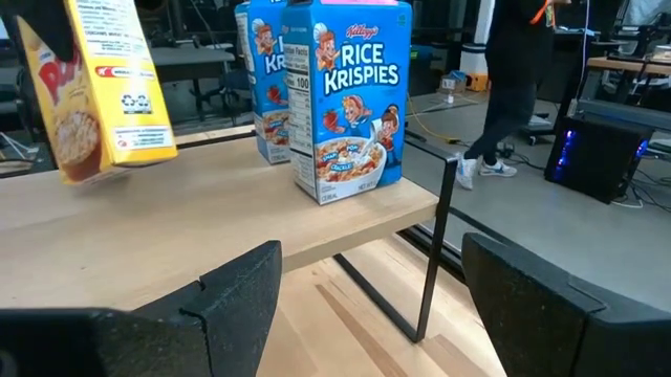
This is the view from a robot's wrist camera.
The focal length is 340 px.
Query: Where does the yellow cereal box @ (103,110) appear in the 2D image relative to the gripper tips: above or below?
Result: Above.
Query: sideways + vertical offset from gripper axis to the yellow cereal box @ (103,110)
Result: Left 13.6 centimetres and up 3.2 centimetres.
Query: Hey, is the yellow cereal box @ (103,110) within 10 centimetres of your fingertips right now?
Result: No.
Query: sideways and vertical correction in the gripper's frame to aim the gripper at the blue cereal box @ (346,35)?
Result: Left 0.8 centimetres and up 7.0 centimetres.
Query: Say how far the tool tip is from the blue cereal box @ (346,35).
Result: Approximately 13.6 centimetres.
